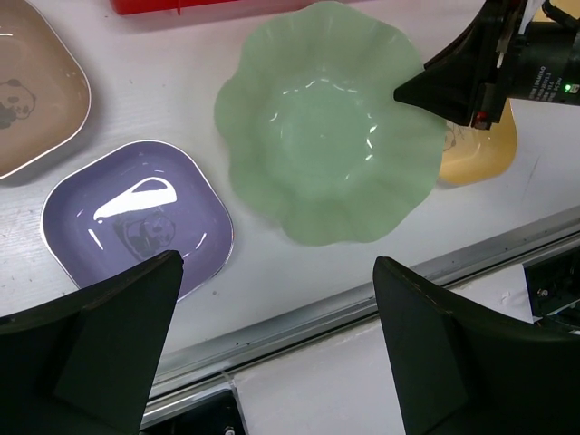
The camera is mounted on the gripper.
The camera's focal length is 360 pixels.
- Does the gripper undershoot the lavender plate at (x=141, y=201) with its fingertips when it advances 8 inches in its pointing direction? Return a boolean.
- false
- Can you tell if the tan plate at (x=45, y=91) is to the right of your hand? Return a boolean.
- false
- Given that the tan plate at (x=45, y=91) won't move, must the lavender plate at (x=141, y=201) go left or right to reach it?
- left
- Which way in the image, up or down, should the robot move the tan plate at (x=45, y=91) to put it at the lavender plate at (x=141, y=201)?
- down
